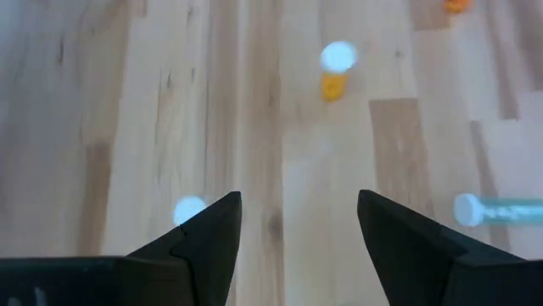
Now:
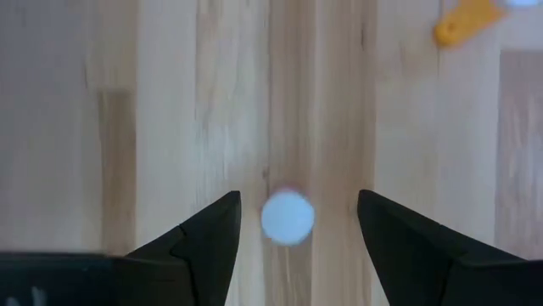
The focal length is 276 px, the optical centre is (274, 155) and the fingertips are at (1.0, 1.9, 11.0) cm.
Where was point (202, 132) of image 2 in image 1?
[157, 172]
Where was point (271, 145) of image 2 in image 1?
[206, 180]
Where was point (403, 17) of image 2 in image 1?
[298, 83]
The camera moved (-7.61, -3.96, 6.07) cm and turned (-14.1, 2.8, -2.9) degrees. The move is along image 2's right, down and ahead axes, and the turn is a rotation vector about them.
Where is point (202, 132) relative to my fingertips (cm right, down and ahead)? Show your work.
Match in image 1: (157, 172)
Lens distortion: small
Corrected for the turn = (157, 172) rotated by (14.1, -2.8, 2.9) degrees = (139, 96)
Parallax in x = 139 - 202 = -63 px
Pixels from centre = 139 - 274 = -135 px
Depth = (focal length · move right - pixels from centre · move ahead) / parallax = (276 · (-7.61) - (-135) · 6.07) / (-63) = (-2100.36 - (-819.45)) / (-63) = -1280.91 / (-63) = 20.3 cm
Right of the camera = (x - centre x) · depth / focal length = (202 - 274) · 20.3 / 276 = -5.3 cm
Down from the camera = (y - centre y) · depth / focal length = (132 - 155) · 20.3 / 276 = -1.7 cm
From the fingertips = (right, down, depth) - fingertips = (-5.3, -1.7, 20.3) - (1.0, 1.9, 11.0) = (-6.3, -3.6, 9.3) cm
If I closed now, would that point be between the fingertips? no
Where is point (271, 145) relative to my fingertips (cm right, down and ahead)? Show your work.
Match in image 1: (206, 180)
Lens distortion: small
Corrected for the turn = (206, 180) rotated by (14.1, -2.8, 2.9) degrees = (191, 108)
Parallax in x = 191 - 271 = -80 px
Pixels from centre = 191 - 274 = -83 px
Depth = (focal length · move right - pixels from centre · move ahead) / parallax = (276 · (-7.61) - (-83) · 6.07) / (-80) = (-2100.36 - (-503.81)) / (-80) = -1596.55 / (-80) = 20.0 cm
Right of the camera = (x - centre x) · depth / focal length = (271 - 274) · 20.0 / 276 = -0.2 cm
Down from the camera = (y - centre y) · depth / focal length = (145 - 155) · 20.0 / 276 = -0.7 cm
From the fingertips = (right, down, depth) - fingertips = (-0.2, -0.7, 20.0) - (1.0, 1.9, 11.0) = (-1.2, -2.6, 9.0) cm
If I closed now, would that point be between the fingertips? no
